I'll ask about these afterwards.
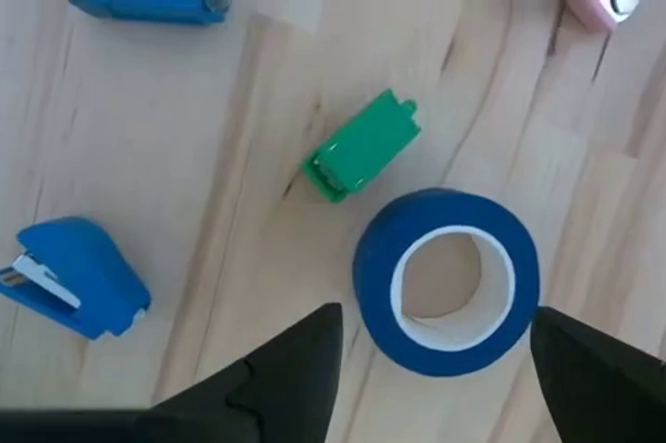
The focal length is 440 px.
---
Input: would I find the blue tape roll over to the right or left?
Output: right
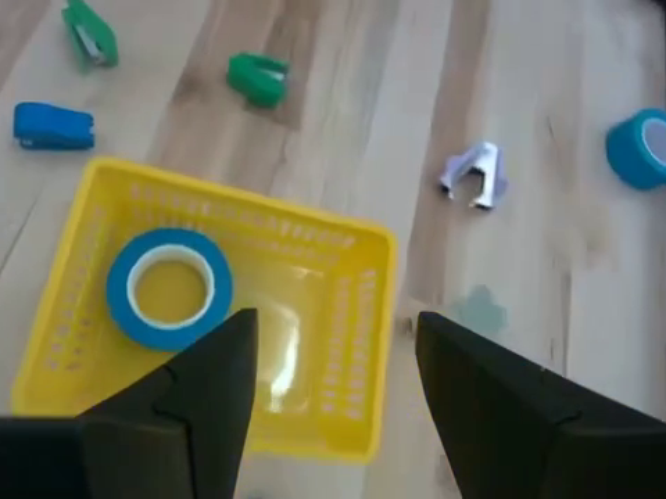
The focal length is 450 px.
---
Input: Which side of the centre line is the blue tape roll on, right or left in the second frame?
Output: left
